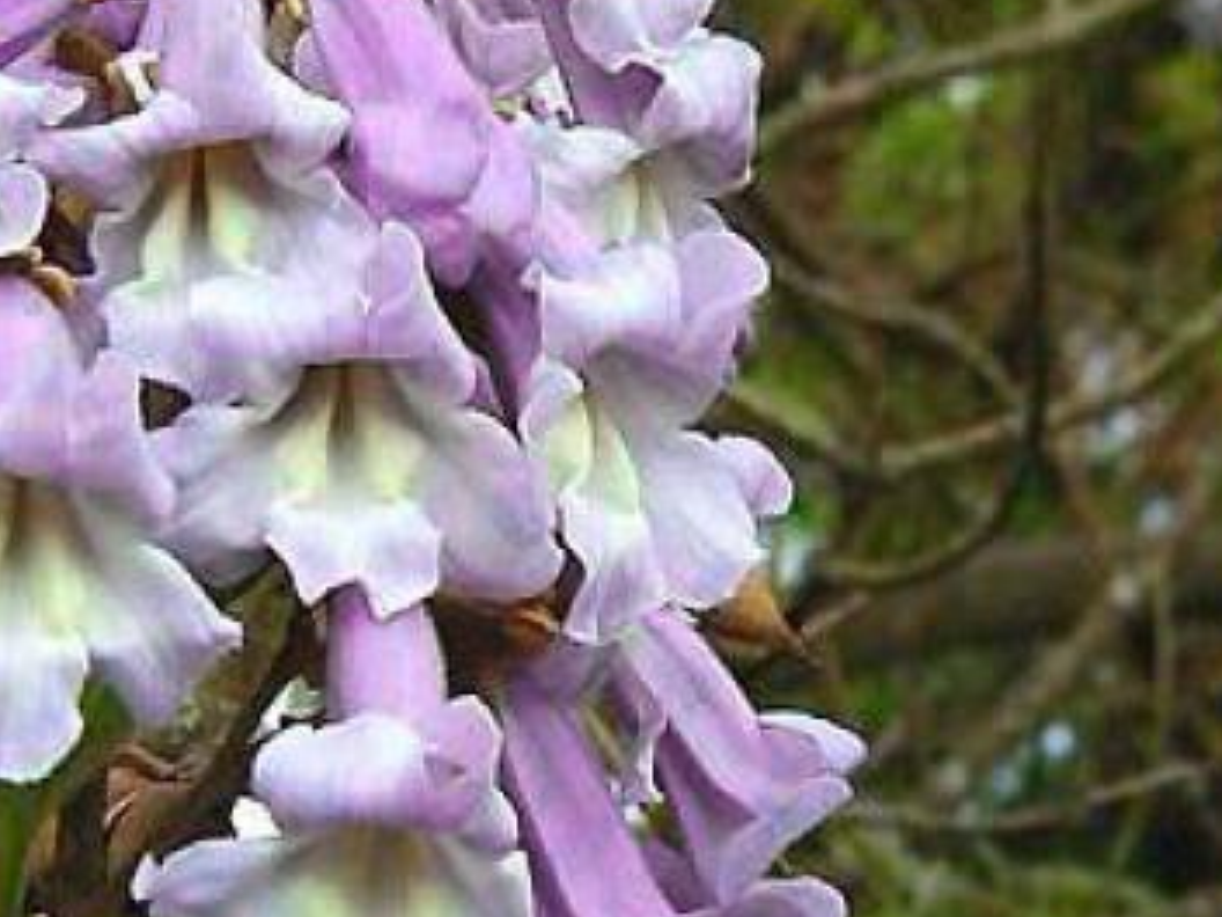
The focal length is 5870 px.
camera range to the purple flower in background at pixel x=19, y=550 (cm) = 79.1
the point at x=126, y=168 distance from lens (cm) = 79.8
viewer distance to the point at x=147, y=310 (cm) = 79.1
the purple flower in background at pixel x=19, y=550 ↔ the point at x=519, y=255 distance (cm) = 8.2
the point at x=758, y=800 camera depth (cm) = 85.2
